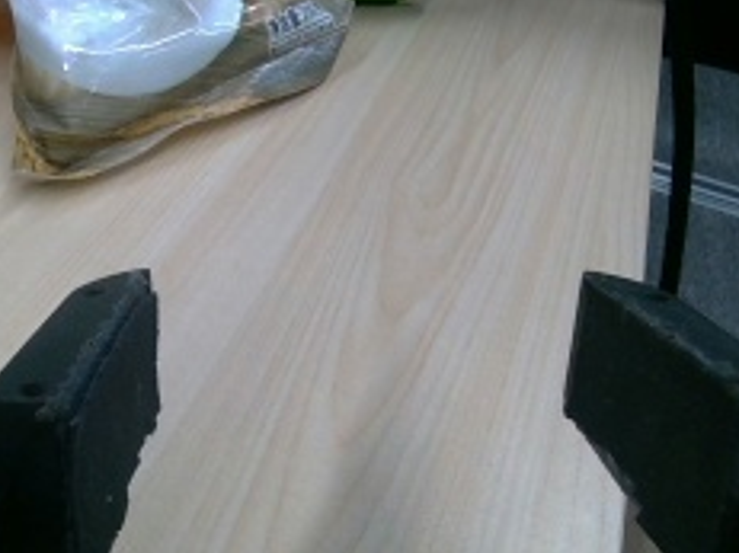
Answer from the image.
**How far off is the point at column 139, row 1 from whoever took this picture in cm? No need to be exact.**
23 cm

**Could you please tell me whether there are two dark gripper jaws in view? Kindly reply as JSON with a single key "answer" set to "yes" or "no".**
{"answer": "yes"}

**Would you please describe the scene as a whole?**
The view looks down past two dark gripper jaws at a pale surface with a wood-grain pattern. A shiny plastic package with white and brownish contents lies at the upper left. Along the right edge, a dark upright and a grey floor with light stripes can be seen.

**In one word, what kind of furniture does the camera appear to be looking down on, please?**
Table

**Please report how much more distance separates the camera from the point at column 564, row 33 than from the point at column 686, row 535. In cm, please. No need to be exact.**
25 cm

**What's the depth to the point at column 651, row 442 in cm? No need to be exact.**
9 cm

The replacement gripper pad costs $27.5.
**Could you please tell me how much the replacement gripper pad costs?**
The replacement gripper pad costs $27.5.

